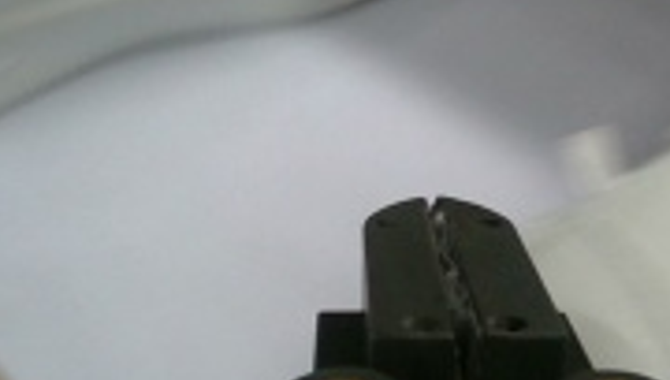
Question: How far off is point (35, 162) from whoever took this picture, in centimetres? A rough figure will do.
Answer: 27 cm

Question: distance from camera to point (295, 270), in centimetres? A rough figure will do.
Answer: 24 cm

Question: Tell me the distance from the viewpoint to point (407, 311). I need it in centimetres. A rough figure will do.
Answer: 8 cm

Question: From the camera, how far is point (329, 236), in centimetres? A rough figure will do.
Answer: 24 cm

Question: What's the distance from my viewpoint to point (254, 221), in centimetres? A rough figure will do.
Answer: 25 cm

